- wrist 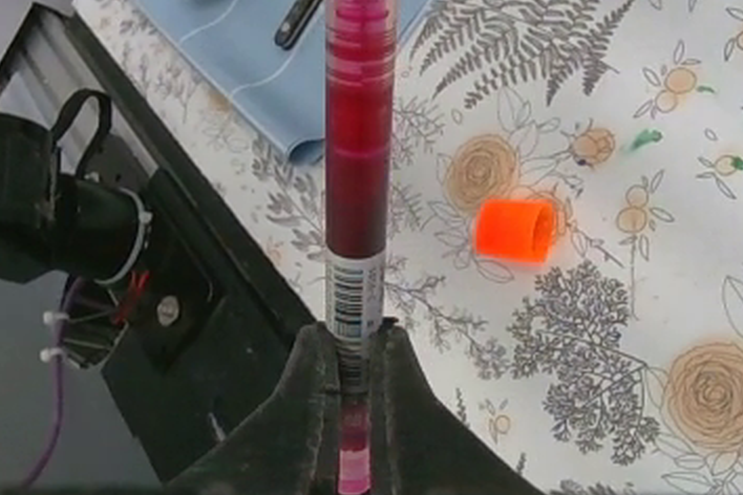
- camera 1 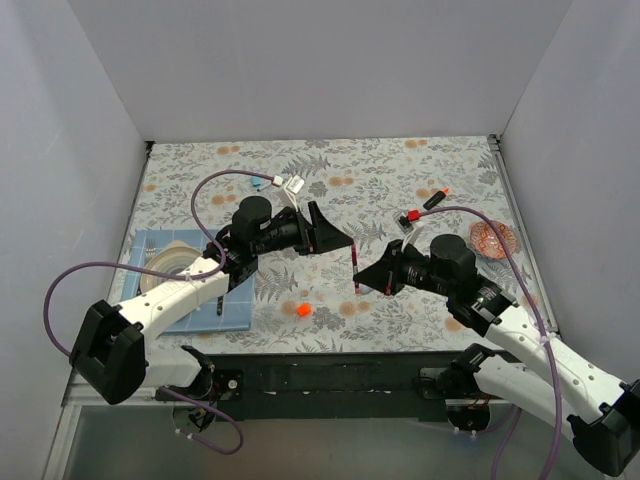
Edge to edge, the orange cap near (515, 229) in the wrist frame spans 0.03 m.
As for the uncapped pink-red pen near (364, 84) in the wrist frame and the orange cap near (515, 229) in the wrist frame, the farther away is the orange cap.
